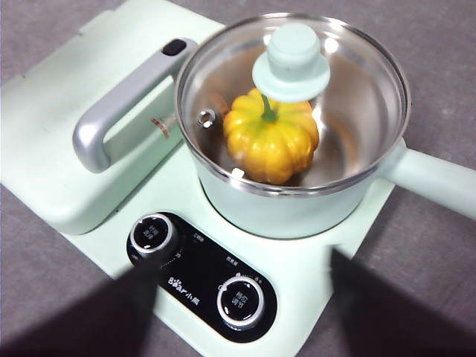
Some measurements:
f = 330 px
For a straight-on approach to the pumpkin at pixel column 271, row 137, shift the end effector 0.021m right and 0.006m up.
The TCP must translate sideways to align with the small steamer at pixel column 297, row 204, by 0.033m right.
